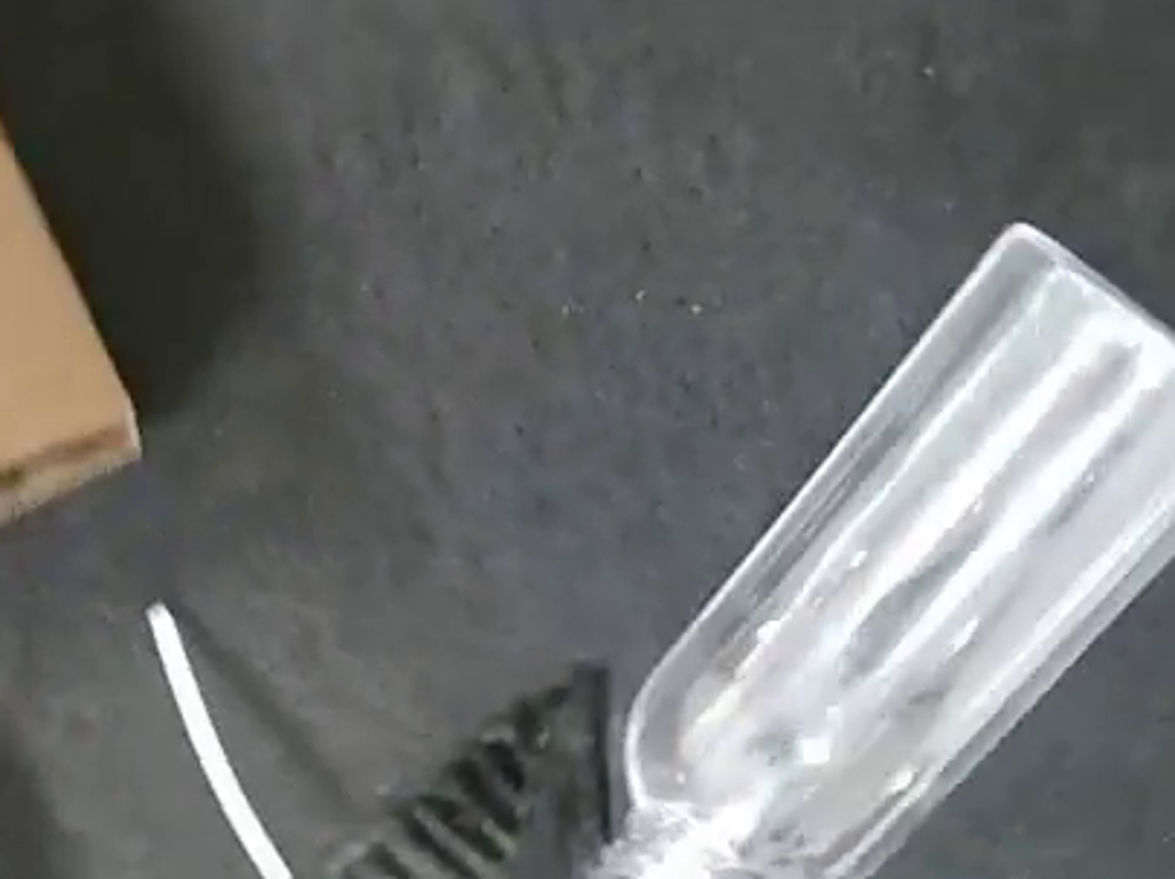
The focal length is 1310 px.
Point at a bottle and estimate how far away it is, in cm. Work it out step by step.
Location: (1042, 451)
Edge pixels: (767, 532), (1009, 726)
Apparent size = √((1009 - 767)² + (726 - 532)²) = 310 px
True size ≈ 4.8 cm
Depth = focal length · true size / apparent size = 1310 · 4.8 / 310 = 20.3 cm
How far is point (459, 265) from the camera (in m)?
0.191
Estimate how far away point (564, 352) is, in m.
0.192
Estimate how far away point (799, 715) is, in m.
0.203
